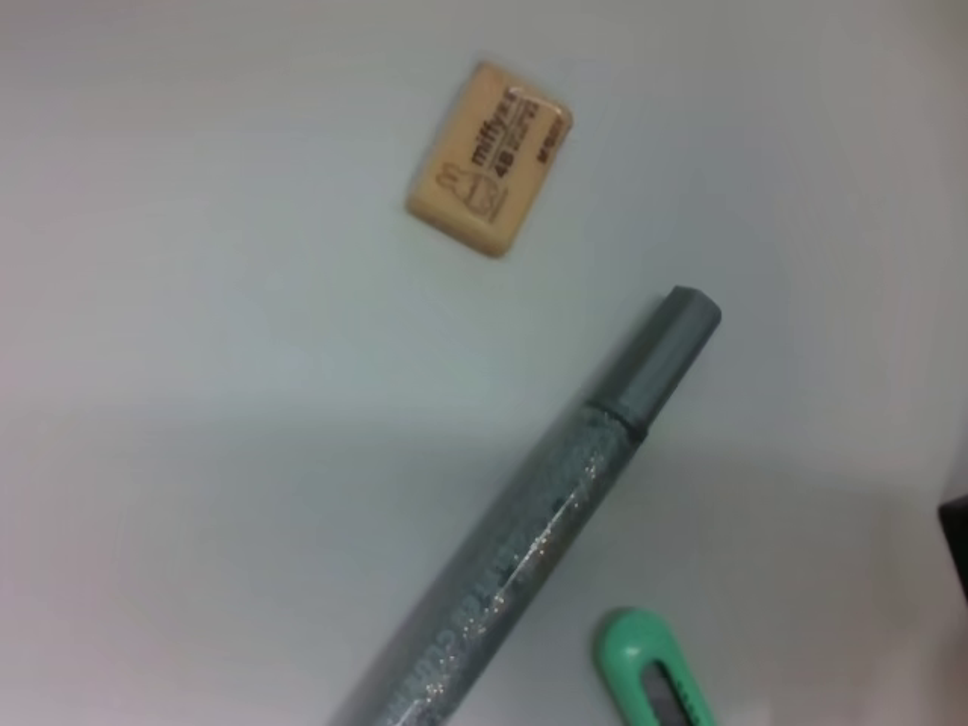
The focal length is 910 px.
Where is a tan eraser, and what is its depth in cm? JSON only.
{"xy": [489, 156], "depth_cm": 17.8}
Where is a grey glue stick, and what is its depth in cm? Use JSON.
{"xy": [530, 530], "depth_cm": 17.0}
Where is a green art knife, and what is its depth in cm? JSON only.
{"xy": [654, 678], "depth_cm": 17.8}
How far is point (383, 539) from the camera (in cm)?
17.5
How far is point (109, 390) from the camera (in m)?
0.166
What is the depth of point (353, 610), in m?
0.172
